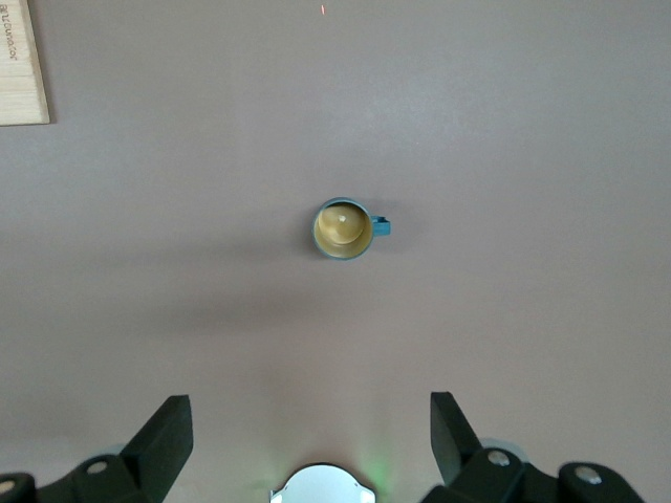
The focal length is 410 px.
From the camera, how far is the surface at [193, 287]?
25.8 inches
Locate the table and estimate the distance from the camera (inches).
[524, 156], 24.0 inches
I'd like the distance from the camera to the surface at [570, 376].
26.8 inches
